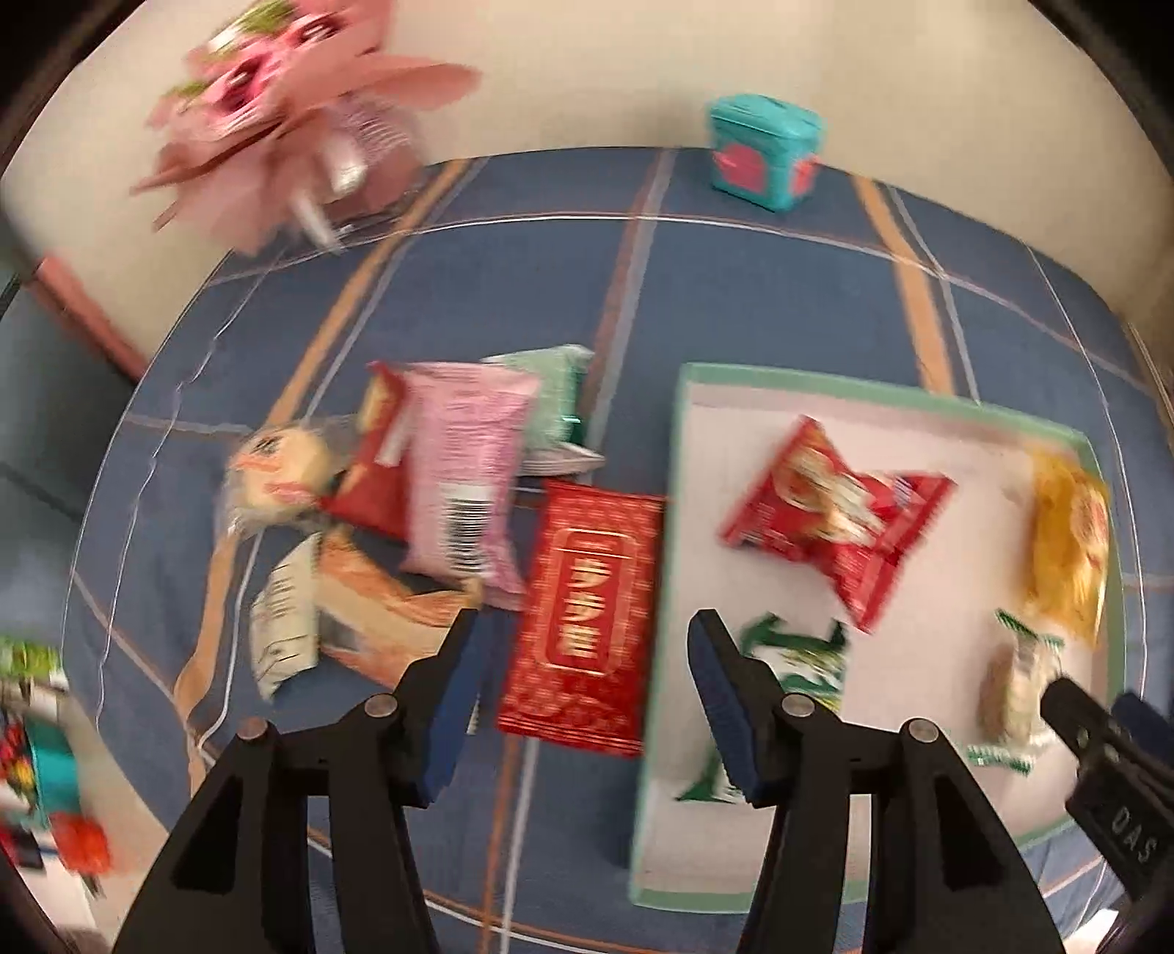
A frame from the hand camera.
Operator: Pretend the robot grabs the pink packet located at 461,478 and brings it to the tray located at 682,456. Does the gripper carry it left or right in the frame?
Robot: right
Operator: Is the tray located at 682,456 down or up from the red flat packet located at 587,616 as it appears in the image?
Robot: up
Operator: Does the red flat packet located at 587,616 exceed the width that fits between gripper fingers opened to 2 centimetres?
Robot: yep
